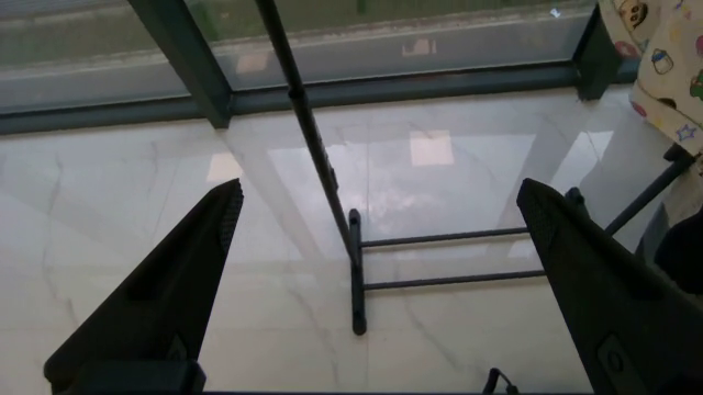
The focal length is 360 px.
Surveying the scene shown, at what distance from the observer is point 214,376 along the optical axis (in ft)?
3.346

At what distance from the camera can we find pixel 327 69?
143.3 centimetres

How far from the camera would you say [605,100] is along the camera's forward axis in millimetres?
1331

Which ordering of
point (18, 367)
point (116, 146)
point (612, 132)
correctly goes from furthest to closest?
1. point (116, 146)
2. point (612, 132)
3. point (18, 367)

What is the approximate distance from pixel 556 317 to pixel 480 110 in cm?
79.0

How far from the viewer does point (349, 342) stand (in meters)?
1.031

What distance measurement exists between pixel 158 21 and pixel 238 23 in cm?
26.9

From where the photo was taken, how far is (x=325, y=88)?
58.11 inches

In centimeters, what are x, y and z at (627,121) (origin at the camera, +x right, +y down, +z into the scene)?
(101.3, -28.8, 127.5)

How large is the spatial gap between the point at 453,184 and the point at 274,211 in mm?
638

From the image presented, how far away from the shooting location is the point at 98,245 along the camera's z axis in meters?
1.291

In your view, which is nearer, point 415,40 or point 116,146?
point 415,40

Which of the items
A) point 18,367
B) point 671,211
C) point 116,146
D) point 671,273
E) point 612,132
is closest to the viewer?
point 671,273

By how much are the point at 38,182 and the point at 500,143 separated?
1862 millimetres

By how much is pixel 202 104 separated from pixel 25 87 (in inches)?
32.46

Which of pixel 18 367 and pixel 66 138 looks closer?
pixel 18 367

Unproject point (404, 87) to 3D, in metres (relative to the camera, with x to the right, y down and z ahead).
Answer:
(0.228, -0.455, 1.429)

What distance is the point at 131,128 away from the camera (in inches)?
61.68

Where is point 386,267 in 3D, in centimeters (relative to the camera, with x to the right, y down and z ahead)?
(12.1, 21.1, 113.0)

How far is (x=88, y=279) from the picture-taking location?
122.7 cm

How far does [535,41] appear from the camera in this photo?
51.51 inches

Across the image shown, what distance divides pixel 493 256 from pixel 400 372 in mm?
446

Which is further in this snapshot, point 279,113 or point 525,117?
point 279,113
